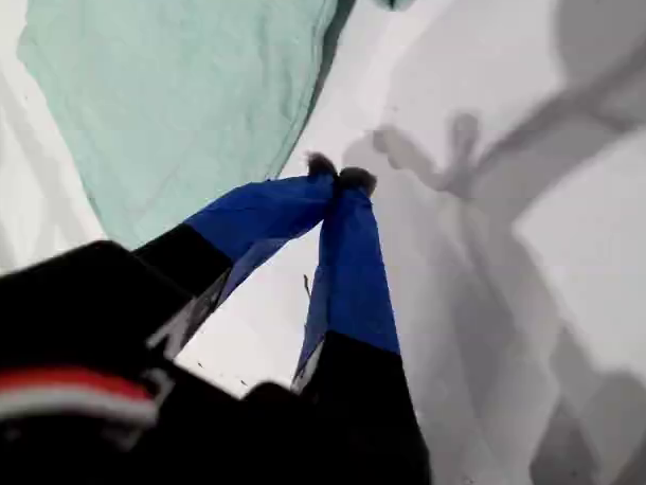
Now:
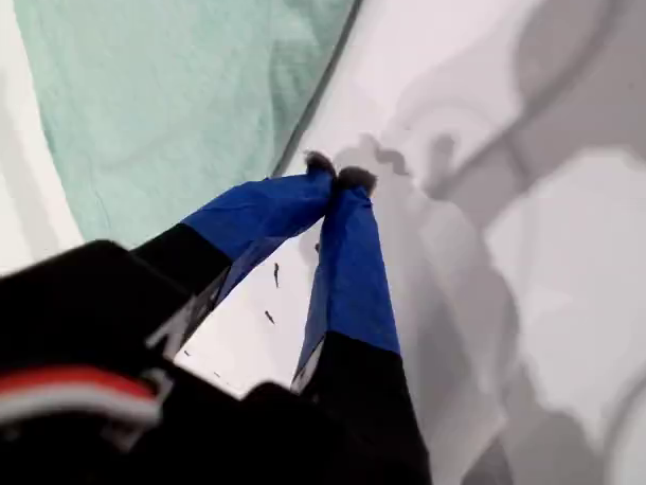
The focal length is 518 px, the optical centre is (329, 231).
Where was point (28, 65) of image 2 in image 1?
[65, 149]
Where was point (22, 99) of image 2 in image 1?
[66, 180]
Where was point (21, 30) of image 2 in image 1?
[55, 119]
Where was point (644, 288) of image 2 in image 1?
out of view
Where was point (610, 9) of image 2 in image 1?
out of view
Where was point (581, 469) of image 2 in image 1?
out of view
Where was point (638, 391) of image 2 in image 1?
out of view
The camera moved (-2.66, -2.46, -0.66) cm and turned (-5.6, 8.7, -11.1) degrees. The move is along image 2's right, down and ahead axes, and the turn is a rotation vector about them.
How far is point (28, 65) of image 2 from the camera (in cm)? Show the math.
In image 1: (65, 149)
Lens distortion: small
With the camera's turn undone = (65, 149) rotated by (5.6, -8.7, 11.1) degrees = (-22, 22)
Disparity in x = -22 − 28 = -50 px
Pixels from centre = -22 − 329 = -351 px
Depth = (focal length × move right − pixels from centre × move ahead) ÷ disparity = (518 × (-2.66) − (-351) × (-0.66)) ÷ (-50) = (-1377.88 − 231.66) ÷ (-50) = -1609.54 ÷ (-50) = 32.2 cm
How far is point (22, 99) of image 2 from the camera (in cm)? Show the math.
In image 1: (66, 180)
Lens distortion: small
With the camera's turn undone = (66, 180) rotated by (5.6, -8.7, 11.1) degrees = (-26, 57)
Disparity in x = -26 − 22 = -48 px
Pixels from centre = -26 − 329 = -355 px
Depth = (focal length × move right − pixels from centre × move ahead) ÷ disparity = (518 × (-2.66) − (-355) × (-0.66)) ÷ (-48) = (-1377.88 − 234.3) ÷ (-48) = -1612.18 ÷ (-48) = 33.6 cm
